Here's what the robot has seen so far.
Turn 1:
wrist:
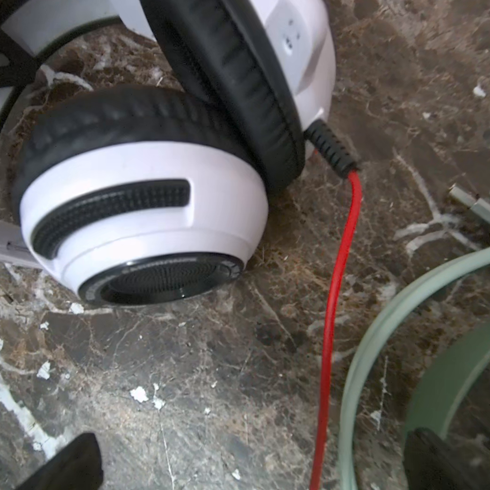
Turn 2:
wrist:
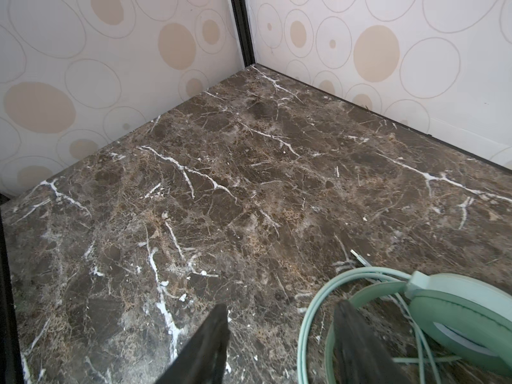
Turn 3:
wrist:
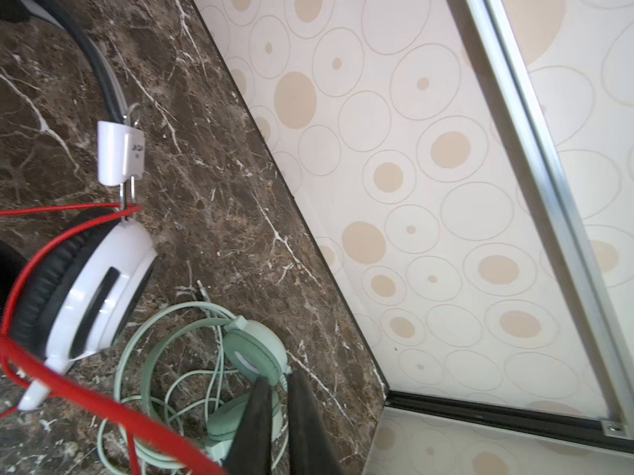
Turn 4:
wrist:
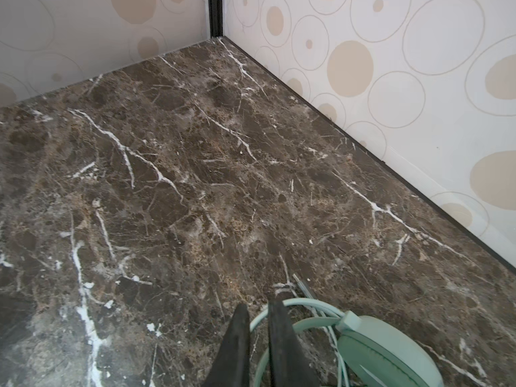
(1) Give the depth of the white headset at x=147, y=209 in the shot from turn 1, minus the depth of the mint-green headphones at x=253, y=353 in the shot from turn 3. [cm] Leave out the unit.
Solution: -25.6
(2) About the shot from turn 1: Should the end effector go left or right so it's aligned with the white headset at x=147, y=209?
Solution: left
